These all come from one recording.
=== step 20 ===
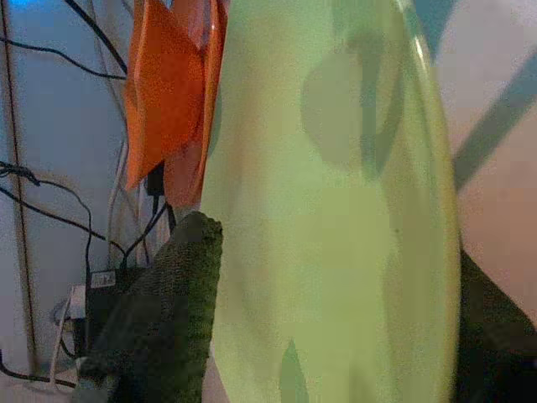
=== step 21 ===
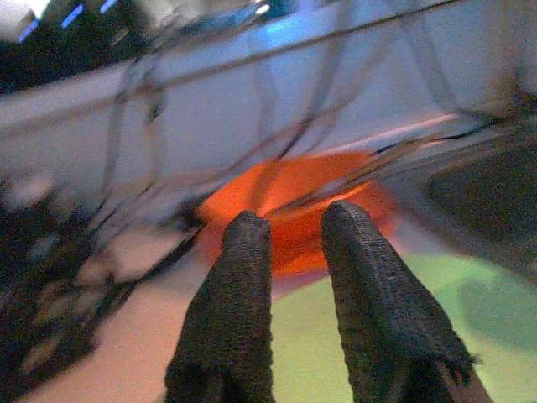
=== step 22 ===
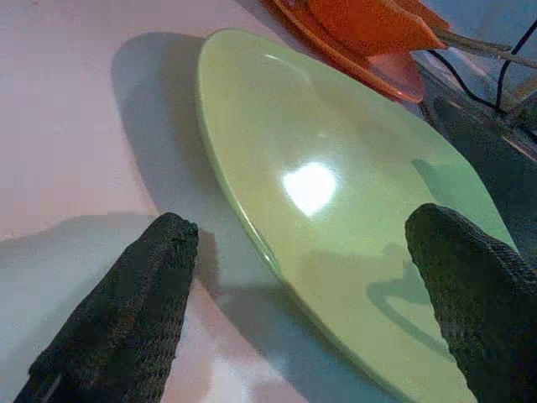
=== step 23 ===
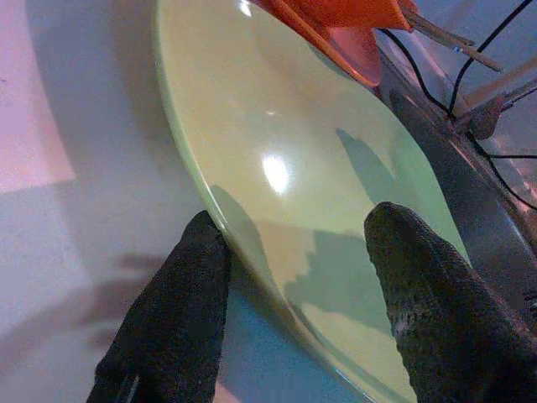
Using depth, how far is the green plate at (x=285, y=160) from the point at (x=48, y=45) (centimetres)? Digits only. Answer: 9.6
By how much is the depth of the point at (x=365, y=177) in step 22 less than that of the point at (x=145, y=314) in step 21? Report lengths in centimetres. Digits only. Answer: 13.2
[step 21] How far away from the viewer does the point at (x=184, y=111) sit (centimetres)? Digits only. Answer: 47.5
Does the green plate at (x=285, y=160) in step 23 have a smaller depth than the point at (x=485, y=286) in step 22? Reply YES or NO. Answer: NO
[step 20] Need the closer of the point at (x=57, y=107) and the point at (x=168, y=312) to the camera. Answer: point at (x=168, y=312)
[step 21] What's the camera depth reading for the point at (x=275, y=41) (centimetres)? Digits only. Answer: 45.6
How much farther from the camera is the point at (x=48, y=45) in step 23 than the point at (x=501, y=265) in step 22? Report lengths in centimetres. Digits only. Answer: 3.5
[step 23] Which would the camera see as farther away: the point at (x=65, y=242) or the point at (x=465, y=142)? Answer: point at (x=465, y=142)
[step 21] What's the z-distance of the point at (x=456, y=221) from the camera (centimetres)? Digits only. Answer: 34.4
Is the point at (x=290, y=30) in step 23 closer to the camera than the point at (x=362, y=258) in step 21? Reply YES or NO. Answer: NO
